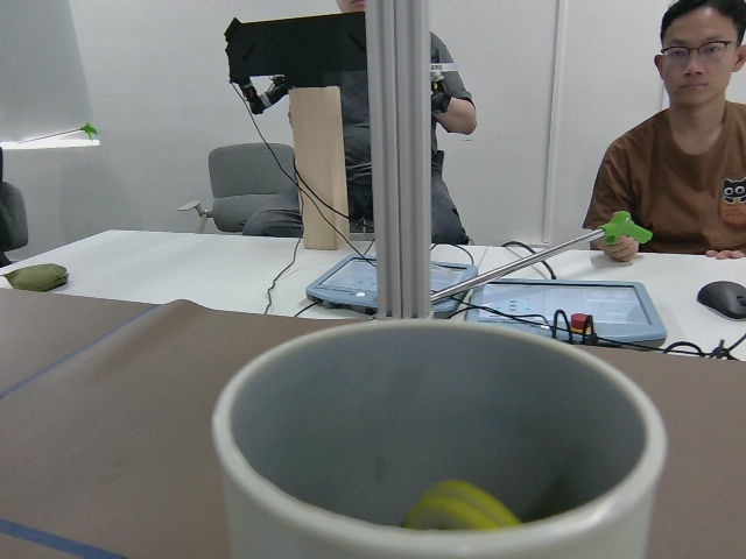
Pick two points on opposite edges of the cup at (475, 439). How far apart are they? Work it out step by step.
Actual size: about 8.7 cm
Edges: (213, 439), (664, 439)
Apparent size = 664 - 213 = 451 px
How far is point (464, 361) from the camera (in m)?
0.141
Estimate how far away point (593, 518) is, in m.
0.079
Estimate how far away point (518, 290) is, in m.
0.991
